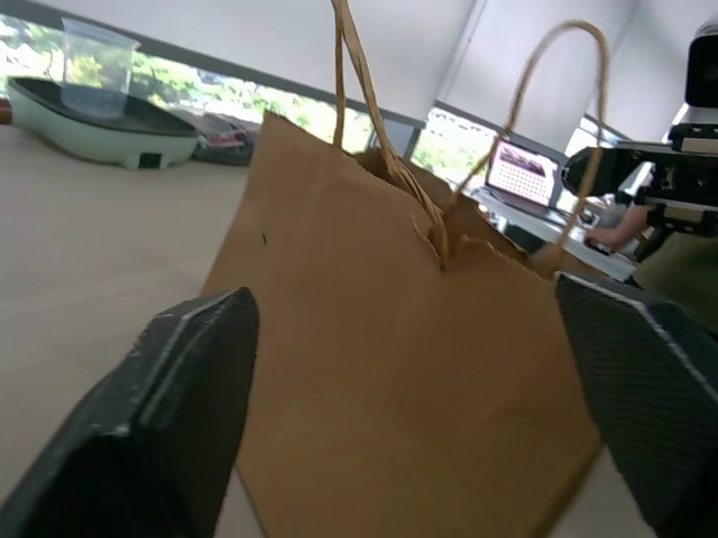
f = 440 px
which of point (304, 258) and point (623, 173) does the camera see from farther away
Point (623, 173).
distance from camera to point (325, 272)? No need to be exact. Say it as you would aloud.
Nineteen centimetres.
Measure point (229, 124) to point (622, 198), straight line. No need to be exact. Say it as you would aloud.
Fifty-six centimetres.
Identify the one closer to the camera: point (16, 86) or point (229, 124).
Point (16, 86).
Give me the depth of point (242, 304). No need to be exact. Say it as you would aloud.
Nine centimetres.
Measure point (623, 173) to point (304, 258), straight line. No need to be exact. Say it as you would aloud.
Nineteen centimetres.
